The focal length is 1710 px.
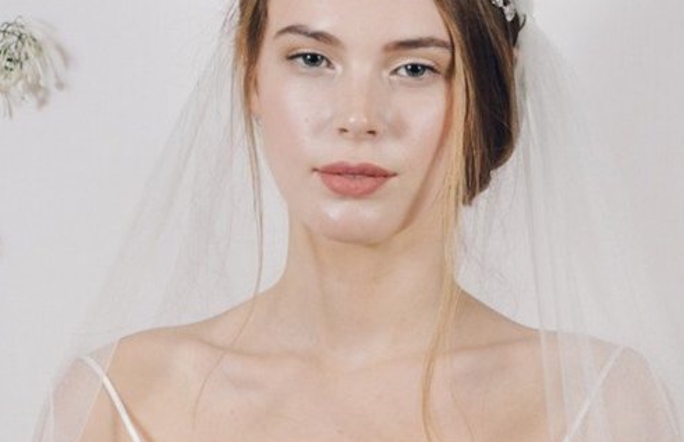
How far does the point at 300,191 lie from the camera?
5.99 ft

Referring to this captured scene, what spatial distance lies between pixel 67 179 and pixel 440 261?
908 mm

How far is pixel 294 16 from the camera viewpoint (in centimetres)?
181

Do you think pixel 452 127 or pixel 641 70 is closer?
pixel 452 127

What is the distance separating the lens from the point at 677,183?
263 centimetres

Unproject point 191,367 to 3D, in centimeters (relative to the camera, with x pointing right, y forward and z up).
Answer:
(-18, 201, -17)

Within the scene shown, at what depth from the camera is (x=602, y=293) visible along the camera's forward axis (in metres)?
1.98

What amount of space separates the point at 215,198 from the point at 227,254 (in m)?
0.08

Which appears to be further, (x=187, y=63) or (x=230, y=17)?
(x=187, y=63)

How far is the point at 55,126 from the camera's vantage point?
2662 millimetres

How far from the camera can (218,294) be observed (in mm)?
2117

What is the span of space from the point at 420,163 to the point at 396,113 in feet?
0.21

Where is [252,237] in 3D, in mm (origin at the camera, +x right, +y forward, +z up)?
(-109, 2103, -20)

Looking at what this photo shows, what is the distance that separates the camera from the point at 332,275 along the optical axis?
1935 millimetres

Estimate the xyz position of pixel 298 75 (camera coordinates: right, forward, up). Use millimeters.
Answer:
(-46, 1810, 153)

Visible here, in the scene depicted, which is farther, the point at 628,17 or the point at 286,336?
the point at 628,17

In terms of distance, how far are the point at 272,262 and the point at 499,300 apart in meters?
0.31

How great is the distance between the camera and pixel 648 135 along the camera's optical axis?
2.63 m

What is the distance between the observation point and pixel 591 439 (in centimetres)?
189

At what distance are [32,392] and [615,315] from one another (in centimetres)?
108

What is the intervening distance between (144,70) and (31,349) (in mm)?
468
